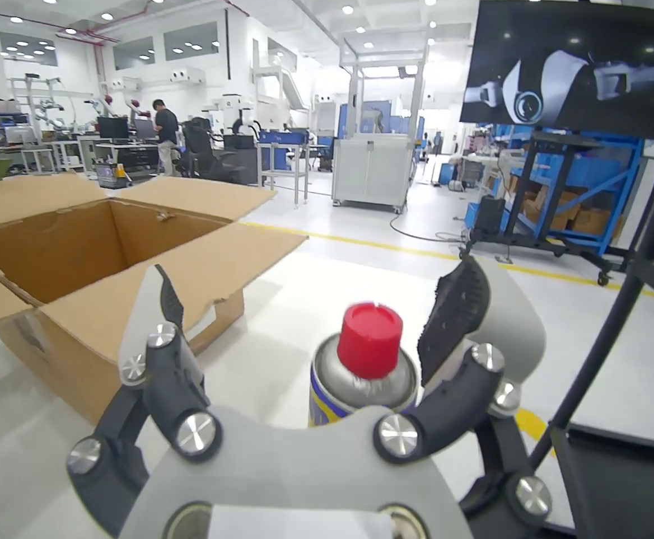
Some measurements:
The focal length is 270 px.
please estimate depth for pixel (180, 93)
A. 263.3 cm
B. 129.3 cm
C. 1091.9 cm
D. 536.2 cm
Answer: D
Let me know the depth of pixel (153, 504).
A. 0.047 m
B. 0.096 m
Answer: A
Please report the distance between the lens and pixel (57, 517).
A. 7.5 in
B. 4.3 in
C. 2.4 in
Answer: A
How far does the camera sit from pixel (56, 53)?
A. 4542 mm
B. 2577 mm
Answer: A
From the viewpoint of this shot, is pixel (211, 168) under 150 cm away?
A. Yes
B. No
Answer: B
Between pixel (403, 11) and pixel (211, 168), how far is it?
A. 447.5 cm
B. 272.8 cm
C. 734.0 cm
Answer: A
